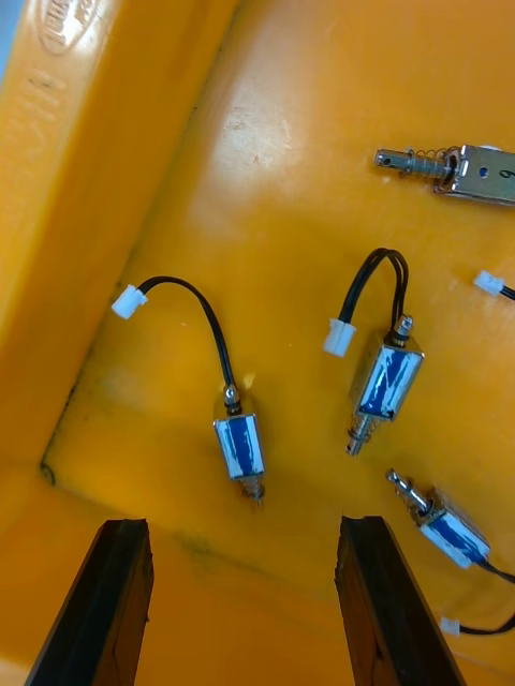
From the viewpoint of this photo, point [461, 373] is 16.2 cm away.
The z-distance from the camera to point [490, 298] is 15.3 cm.
From point [490, 298] to point [373, 38] it is 9.6 cm.
